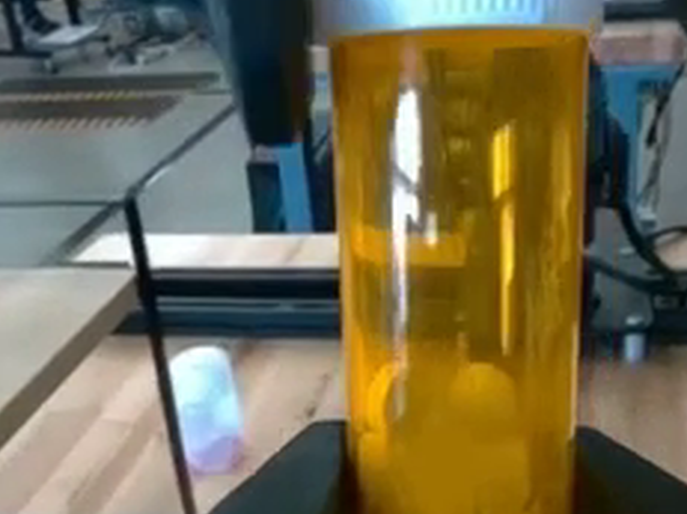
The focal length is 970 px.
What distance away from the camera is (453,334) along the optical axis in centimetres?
8.9

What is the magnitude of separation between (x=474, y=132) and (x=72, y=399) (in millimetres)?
580

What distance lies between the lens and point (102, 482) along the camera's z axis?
21.03 inches

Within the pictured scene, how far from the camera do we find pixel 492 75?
8.5 cm

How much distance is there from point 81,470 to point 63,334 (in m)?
0.202

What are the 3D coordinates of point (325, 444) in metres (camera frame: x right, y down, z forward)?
(-0.002, 0.019, 0.097)

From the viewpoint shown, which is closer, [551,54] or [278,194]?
[551,54]

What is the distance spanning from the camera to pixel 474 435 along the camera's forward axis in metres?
0.089

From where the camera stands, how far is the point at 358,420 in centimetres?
9.5

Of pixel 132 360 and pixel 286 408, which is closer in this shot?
pixel 286 408

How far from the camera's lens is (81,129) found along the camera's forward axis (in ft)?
13.501

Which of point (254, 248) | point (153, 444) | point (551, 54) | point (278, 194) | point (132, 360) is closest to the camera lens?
point (551, 54)

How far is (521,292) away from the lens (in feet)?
0.291

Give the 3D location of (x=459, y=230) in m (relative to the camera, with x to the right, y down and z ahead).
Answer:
(0.011, -0.002, 0.088)

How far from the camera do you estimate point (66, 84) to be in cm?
483.5

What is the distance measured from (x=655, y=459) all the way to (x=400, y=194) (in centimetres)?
45.5

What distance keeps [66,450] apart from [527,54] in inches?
21.05
